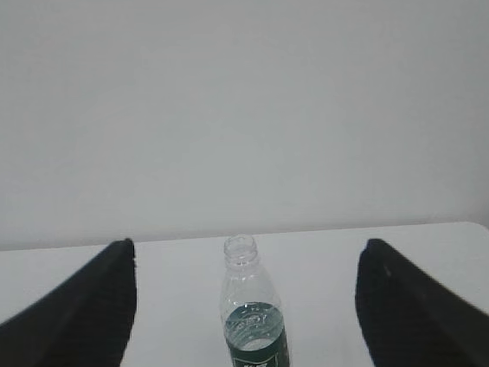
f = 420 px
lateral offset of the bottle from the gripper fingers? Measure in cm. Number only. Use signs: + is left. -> -0.9
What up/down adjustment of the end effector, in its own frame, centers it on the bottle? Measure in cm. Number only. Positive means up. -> -19.3
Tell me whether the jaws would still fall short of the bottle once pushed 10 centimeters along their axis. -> Yes.
